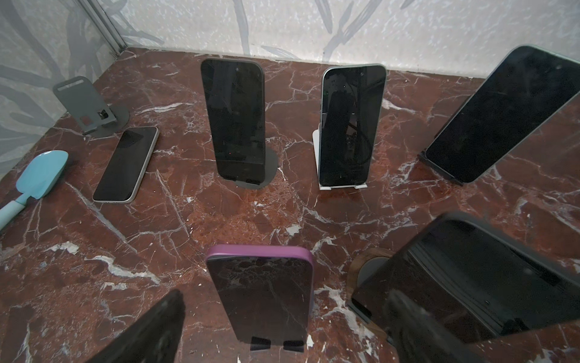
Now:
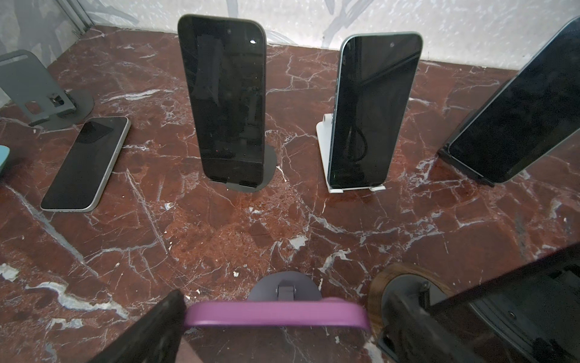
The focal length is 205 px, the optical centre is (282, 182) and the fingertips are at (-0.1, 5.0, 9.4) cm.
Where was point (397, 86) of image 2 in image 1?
[370, 104]
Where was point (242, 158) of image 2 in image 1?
[249, 160]
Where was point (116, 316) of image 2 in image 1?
[151, 282]
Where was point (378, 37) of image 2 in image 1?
[350, 68]
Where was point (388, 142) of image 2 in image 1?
[367, 149]
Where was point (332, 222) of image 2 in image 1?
[322, 214]
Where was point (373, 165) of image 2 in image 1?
[356, 167]
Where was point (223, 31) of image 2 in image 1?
[233, 68]
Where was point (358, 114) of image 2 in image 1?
[340, 126]
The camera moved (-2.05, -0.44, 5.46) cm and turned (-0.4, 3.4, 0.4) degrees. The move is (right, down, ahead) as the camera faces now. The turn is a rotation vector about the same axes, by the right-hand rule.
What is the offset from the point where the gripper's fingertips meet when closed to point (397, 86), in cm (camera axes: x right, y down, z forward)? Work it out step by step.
In image 1: (370, 104)
Lens distortion: small
Corrected for the turn = (370, 104) rotated by (0.4, -3.4, -0.4) degrees = (356, 104)
Disparity in x = 356 − 397 = -41 px
Pixels from centre = 356 − 282 = 74 px
Depth = (focal length × move right − pixels from centre × move ahead) ÷ disparity = (205 × (-2.05) − 74 × 5.46) ÷ (-41) = (-420.25 − 404.04) ÷ (-41) = -824.29 ÷ (-41) = 20.1 cm
Right of the camera ≈ 11.4 cm
Down from the camera ≈ -8.9 cm
Offset = (right, down, depth) − fingertips = (11.4, -8.9, 20.1) − (-0.1, 5.0, 9.4) = (11.5, -13.9, 10.7) cm
Between the fingers? no
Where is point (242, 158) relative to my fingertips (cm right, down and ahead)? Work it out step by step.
In image 1: (249, 160)
Lens distortion: small
Corrected for the turn = (249, 160) rotated by (0.4, -3.4, -0.4) degrees = (236, 159)
Disparity in x = 236 − 242 = -6 px, too small to triangulate
Estimated depth ≈ 22.0 cm
Right of the camera ≈ -4.3 cm
Down from the camera ≈ -2.4 cm
Offset = (right, down, depth) − fingertips = (-4.3, -2.4, 22.0) − (-0.1, 5.0, 9.4) = (-4.2, -7.4, 12.6) cm
Between the fingers? no
